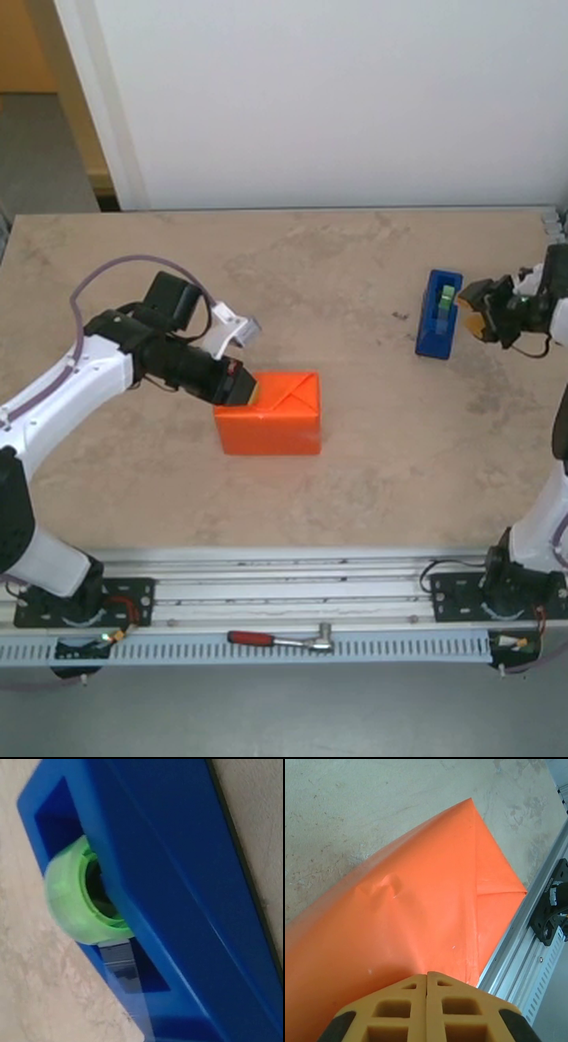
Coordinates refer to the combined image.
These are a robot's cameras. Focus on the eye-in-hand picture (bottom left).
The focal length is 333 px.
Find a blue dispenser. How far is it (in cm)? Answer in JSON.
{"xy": [185, 895], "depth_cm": 12.0}
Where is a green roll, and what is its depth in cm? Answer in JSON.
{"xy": [79, 890], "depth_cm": 11.4}
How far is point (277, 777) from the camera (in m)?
0.125
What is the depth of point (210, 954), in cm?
12.3
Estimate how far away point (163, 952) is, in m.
0.115
